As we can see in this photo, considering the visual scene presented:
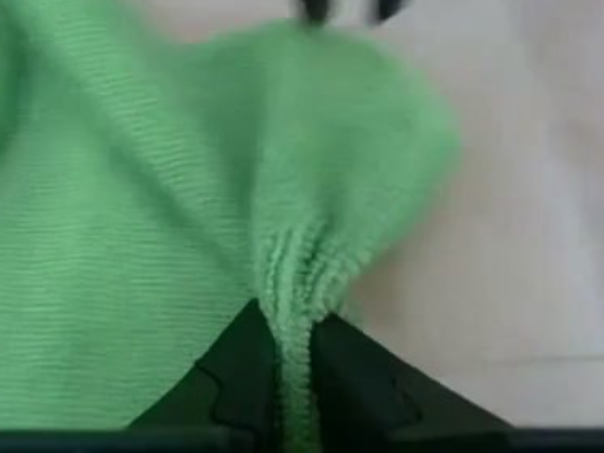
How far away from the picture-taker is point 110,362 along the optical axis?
11.0 centimetres

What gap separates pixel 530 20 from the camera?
151 mm

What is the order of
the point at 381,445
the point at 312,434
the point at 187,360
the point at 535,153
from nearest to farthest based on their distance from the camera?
1. the point at 381,445
2. the point at 312,434
3. the point at 187,360
4. the point at 535,153

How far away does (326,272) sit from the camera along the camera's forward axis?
9.8cm

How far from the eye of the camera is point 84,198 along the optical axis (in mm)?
122

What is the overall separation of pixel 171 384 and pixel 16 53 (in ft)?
0.31

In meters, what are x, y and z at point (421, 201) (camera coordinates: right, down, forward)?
(0.024, -0.005, 0.111)

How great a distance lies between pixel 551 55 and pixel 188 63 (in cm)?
9.5

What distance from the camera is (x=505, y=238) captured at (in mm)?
119

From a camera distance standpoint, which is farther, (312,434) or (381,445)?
(312,434)

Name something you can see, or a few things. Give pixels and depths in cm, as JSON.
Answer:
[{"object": "green towel", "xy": [296, 270], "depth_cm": 9.7}]

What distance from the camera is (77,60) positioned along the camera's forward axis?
12.2 cm

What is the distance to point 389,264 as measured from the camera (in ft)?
0.37

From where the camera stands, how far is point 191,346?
10.9 centimetres

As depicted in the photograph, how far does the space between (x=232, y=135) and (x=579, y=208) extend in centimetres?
8.1

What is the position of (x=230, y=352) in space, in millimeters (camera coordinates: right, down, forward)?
(-11, 19, 78)

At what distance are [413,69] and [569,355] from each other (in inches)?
2.98

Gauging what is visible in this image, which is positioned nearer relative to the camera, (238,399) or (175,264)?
(238,399)
